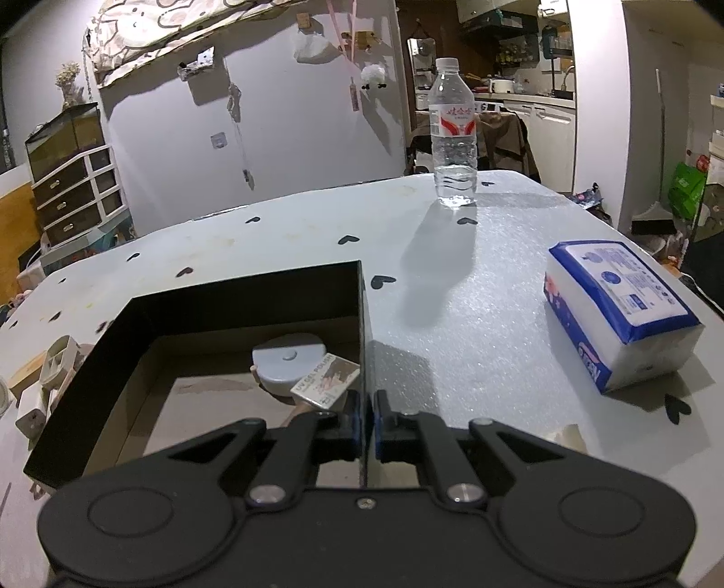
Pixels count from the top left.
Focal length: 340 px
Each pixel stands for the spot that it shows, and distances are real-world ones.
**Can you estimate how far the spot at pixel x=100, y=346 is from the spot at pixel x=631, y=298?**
Estimated: 35.9 cm.

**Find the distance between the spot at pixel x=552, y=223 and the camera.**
38.4 cm.

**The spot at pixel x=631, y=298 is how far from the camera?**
16.9 cm or so.

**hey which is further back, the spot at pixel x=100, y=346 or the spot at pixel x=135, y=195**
I think the spot at pixel x=135, y=195.

